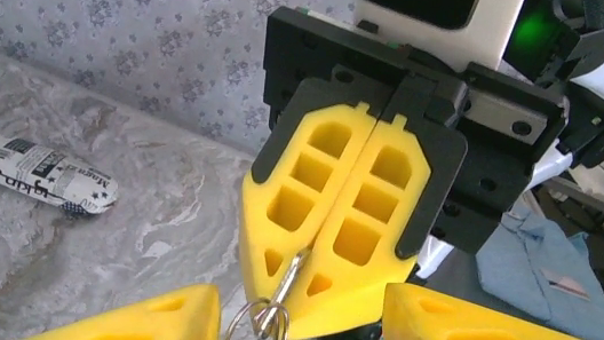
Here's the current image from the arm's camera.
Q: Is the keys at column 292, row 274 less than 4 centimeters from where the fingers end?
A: Yes
